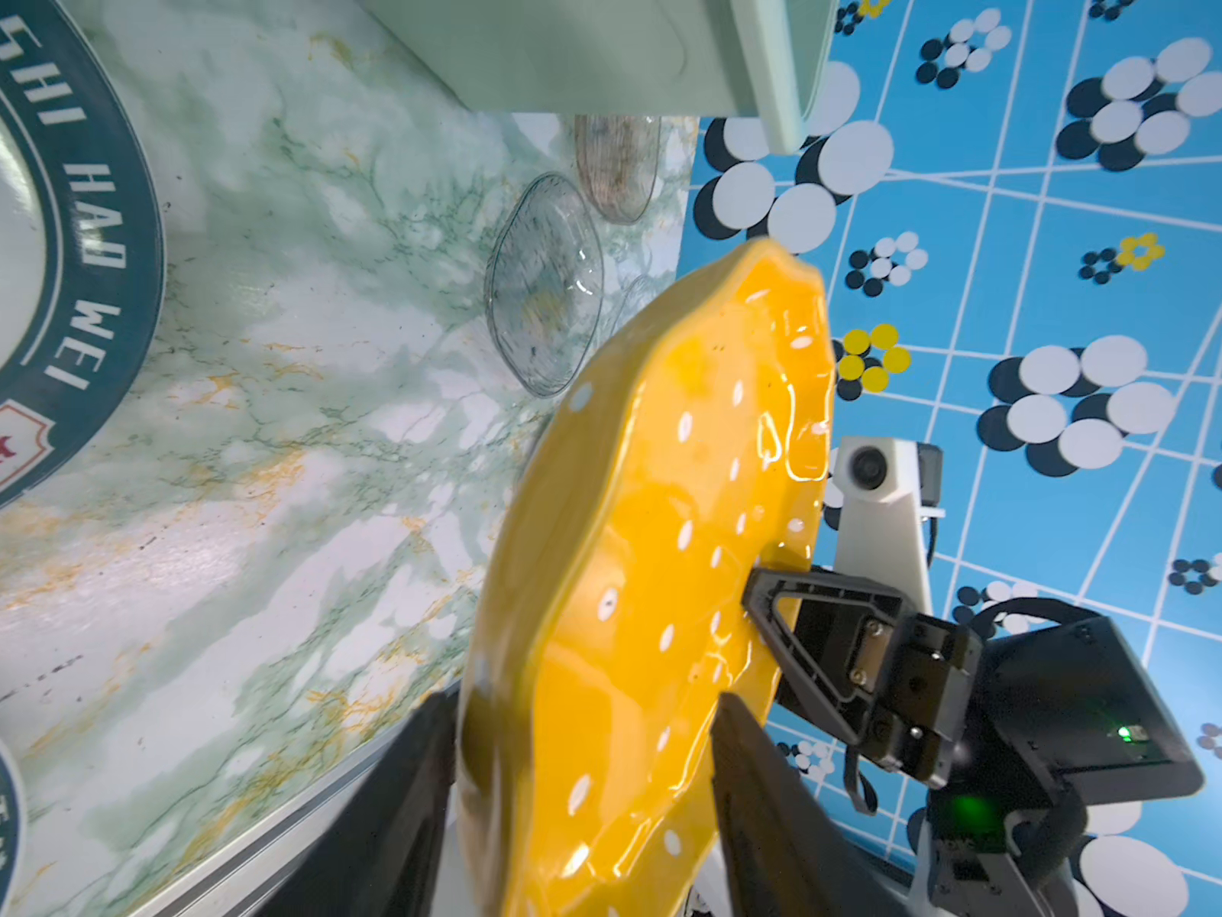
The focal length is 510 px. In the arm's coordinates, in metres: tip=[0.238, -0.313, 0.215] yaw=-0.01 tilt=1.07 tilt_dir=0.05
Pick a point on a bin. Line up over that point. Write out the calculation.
Bin: at (608, 56)
Spot straight below the gripper: (79, 466)
Error right in the image ≈ 0.184 m
Error up in the image ≈ 0.135 m
Image right, in the arm's axes = (cos(yaw), sin(yaw)) = (cos(-0.01), sin(-0.01)) = (1.000, -0.010)
Image up, in the arm's axes = (-sin(yaw), cos(yaw)) = (0.010, 1.000)
Move = error right × image right + error up × image up = 0.184 × (1.000, -0.010) + 0.135 × (0.010, 1.000) = (0.185, 0.133) m
New position = tip + move = (0.238, -0.313) + (0.185, 0.133) = (0.423, -0.180) m
Distance to move = √(0.185² + 0.133²) = 0.228 m
Already lined up (within 0.02 m)? 0.228 ≥ 0.02, so no
